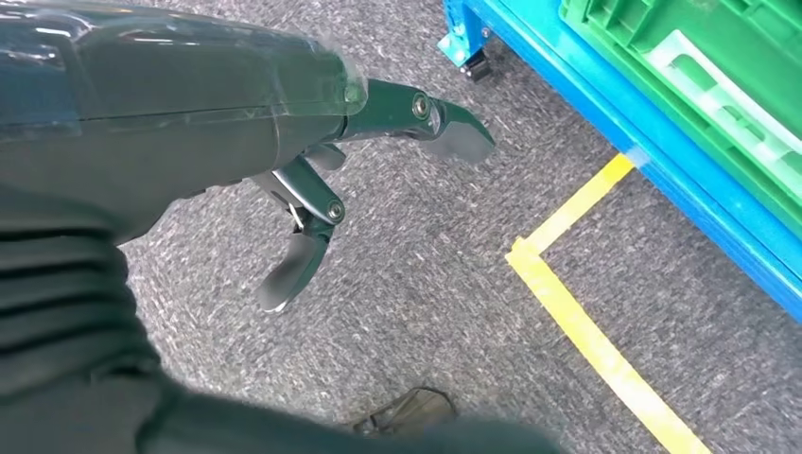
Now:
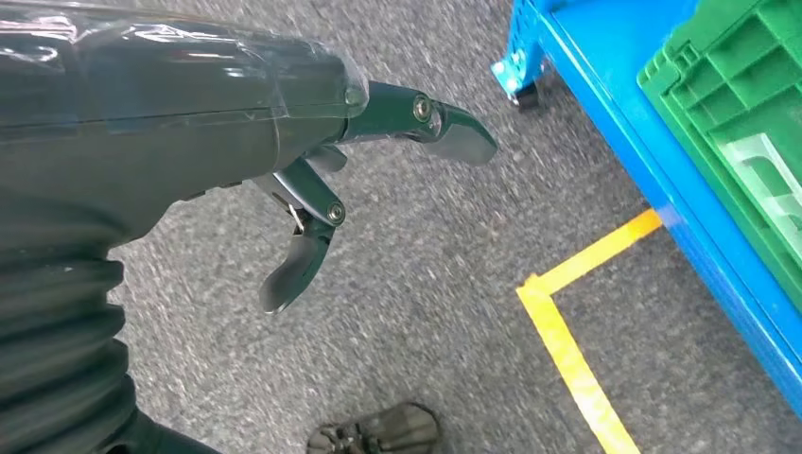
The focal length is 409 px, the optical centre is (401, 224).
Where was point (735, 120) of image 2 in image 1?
[647, 24]
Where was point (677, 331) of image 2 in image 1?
[673, 267]
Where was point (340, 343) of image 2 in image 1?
[344, 342]
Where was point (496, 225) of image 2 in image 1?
[474, 197]
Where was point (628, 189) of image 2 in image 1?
[596, 136]
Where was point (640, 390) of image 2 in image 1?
[647, 333]
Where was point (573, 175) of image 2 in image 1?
[540, 133]
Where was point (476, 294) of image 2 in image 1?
[466, 268]
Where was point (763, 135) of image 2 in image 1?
[677, 32]
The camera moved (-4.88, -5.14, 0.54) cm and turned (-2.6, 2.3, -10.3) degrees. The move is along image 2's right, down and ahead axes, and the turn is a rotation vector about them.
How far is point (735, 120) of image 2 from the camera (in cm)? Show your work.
Match in image 1: (647, 24)
Lens distortion: small
Without the rotation = (647, 24) rotated by (2.6, -2.3, 10.3) degrees = (663, 52)
Shift in x = 663 − 735 = -72 px
Pixels from centre = 663 − 401 = 262 px
Depth = (focal length × move right − pixels from centre × move ahead) ÷ shift = (409 × (-4.88) − 262 × 0.54) ÷ (-72) = (-1995.92 − 141.48) ÷ (-72) = -2137.4 ÷ (-72) = 29.7 cm
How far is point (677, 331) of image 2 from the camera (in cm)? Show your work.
Match in image 1: (673, 267)
Lens distortion: small
Without the rotation = (673, 267) rotated by (2.6, -2.3, 10.3) degrees = (638, 293)
Shift in x = 638 − 677 = -39 px
Pixels from centre = 638 − 401 = 237 px
Depth = (focal length × move right − pixels from centre × move ahead) ÷ shift = (409 × (-4.88) − 237 × 0.54) ÷ (-39) = (-1995.92 − 127.98) ÷ (-39) = -2123.9 ÷ (-39) = 54.5 cm
